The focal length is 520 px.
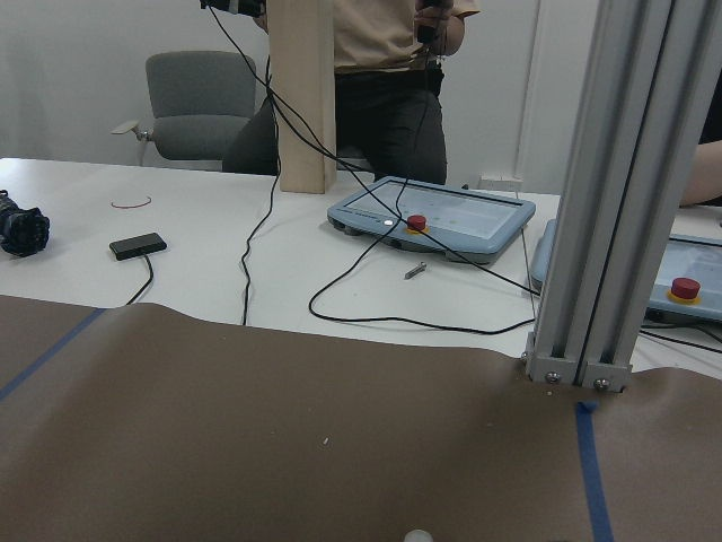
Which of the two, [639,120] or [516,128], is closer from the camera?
[639,120]

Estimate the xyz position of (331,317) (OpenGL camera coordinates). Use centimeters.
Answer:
(-3.7, -5.6, -65.5)

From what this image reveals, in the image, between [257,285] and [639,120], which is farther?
[257,285]

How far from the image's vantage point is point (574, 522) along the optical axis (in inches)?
11.14

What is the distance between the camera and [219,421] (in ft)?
1.151

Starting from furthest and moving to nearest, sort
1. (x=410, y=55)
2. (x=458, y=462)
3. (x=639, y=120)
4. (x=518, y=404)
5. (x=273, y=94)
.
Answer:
(x=410, y=55) → (x=273, y=94) → (x=518, y=404) → (x=458, y=462) → (x=639, y=120)

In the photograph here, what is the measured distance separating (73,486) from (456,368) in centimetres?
26.2

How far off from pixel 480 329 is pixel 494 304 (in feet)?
0.201

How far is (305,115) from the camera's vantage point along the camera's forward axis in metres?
0.976

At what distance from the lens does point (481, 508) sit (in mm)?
291

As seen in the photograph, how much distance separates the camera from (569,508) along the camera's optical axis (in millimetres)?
291

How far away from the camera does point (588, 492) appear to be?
0.982 ft

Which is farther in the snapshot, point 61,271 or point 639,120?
point 61,271

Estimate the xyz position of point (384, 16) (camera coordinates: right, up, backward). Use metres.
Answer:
(0.056, 0.623, -1.270)

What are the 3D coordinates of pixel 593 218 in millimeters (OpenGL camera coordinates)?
(141, 33, -317)

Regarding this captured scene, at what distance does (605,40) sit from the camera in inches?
10.92

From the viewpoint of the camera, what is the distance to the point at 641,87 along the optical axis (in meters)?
0.280

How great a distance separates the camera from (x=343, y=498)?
0.298 m

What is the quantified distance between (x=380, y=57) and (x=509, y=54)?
98.1cm

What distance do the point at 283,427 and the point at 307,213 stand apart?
0.636 meters

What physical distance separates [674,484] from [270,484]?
9.28 inches

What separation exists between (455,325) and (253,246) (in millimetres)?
361

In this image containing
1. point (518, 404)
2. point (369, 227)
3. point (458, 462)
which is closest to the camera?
point (458, 462)
